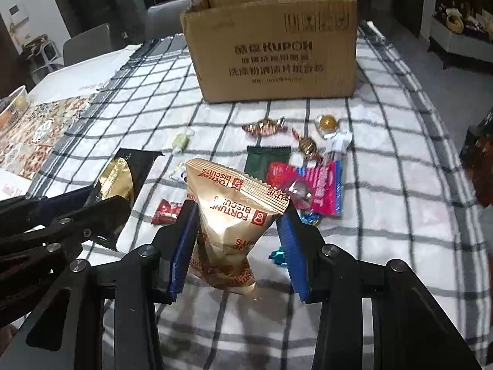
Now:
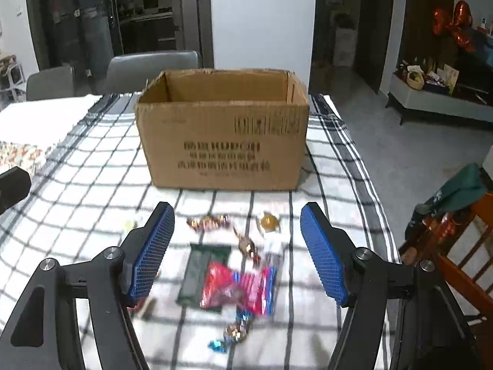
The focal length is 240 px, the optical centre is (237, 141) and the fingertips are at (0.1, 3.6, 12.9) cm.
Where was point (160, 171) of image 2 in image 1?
[212, 84]
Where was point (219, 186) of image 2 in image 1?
[273, 95]
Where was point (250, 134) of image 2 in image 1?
[301, 32]
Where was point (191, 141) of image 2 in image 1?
[242, 44]
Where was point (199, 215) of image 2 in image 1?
[255, 122]
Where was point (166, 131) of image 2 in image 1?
[216, 37]
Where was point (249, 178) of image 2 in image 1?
[303, 83]
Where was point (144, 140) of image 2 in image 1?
[194, 50]
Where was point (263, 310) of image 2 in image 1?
[332, 206]
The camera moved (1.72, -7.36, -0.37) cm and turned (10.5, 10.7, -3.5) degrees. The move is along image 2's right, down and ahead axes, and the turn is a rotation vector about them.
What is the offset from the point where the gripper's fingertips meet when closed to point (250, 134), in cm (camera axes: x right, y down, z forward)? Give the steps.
In image 1: (301, 32)
Lens distortion: too large to triangulate
Depth ≈ 31.2 cm
Right of the camera = (x − centre x) × depth ÷ focal length = (250 − 237) × 31.2 ÷ 240 = 1.7 cm
Down from the camera = (y − centre y) × depth ÷ focal length = (134 − 141) × 31.2 ÷ 240 = -0.9 cm
From the fingertips = (right, down, depth) − fingertips = (1.7, -0.9, 31.2) − (0.1, 3.6, 12.9) = (1.6, -4.5, 18.3) cm
Would closing now pinch that exact spot? no
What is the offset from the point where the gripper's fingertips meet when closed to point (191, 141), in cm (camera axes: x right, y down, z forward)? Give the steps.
In image 1: (242, 44)
Lens distortion: too large to triangulate
Depth ≈ 32.2 cm
Right of the camera = (x − centre x) × depth ÷ focal length = (191 − 237) × 32.2 ÷ 240 = -6.2 cm
Down from the camera = (y − centre y) × depth ÷ focal length = (141 − 141) × 32.2 ÷ 240 = 0.0 cm
From the fingertips = (right, down, depth) − fingertips = (-6.2, 0.0, 32.2) − (0.1, 3.6, 12.9) = (-6.3, -3.6, 19.3) cm
Would closing now pinch that exact spot? no
